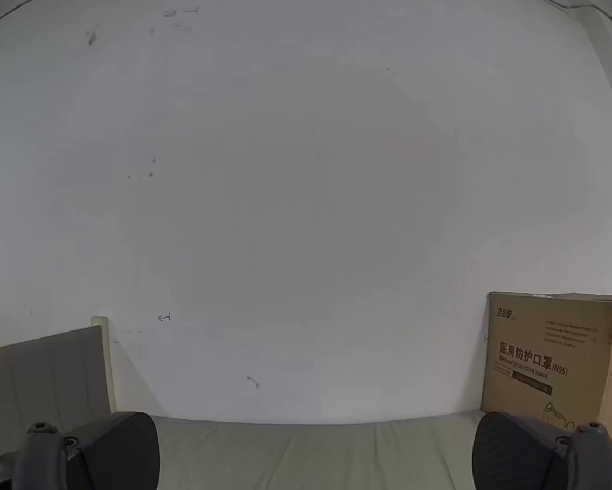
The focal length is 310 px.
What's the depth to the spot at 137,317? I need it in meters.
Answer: 1.021m
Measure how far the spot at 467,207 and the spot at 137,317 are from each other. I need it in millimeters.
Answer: 1333mm
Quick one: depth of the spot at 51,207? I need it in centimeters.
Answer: 106.3cm
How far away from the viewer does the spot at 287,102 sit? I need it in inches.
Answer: 44.3in
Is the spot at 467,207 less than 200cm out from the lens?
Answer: Yes
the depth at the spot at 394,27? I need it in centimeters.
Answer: 117.5cm
